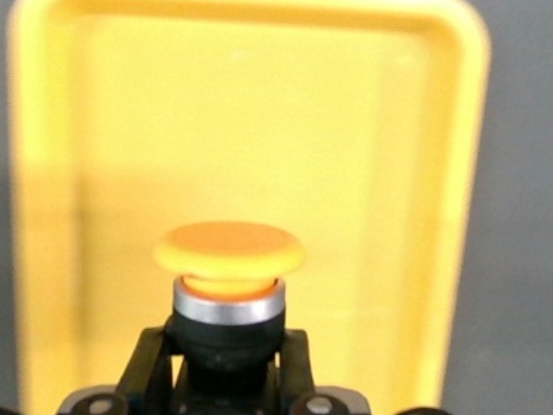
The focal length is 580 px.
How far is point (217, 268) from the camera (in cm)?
13.7
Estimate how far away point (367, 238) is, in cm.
37.4
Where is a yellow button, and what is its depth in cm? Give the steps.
Pixel: (228, 252)
Edges: (156, 261), (302, 261)
Size in the image = 302 - 156 = 146 px
Actual size ≈ 3.7 cm
Distance from the camera = focal length × actual size / size in the image = 580 × 3.7 / 146 = 14.7 cm
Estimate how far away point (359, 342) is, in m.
0.390
